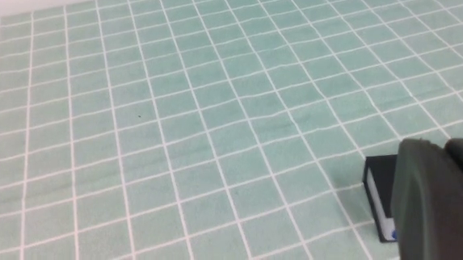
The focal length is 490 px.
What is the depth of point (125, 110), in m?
0.579
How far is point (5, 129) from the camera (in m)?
0.565
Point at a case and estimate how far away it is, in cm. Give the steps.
Location: (379, 184)
Opposite edges: (379, 156), (379, 238)
Apparent size = 238 - 156 = 82 px
Actual size ≈ 7.0 cm
Distance = focal length × actual size / apparent size = 490 × 7.0 / 82 = 41.8 cm
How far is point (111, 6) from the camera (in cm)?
77.1
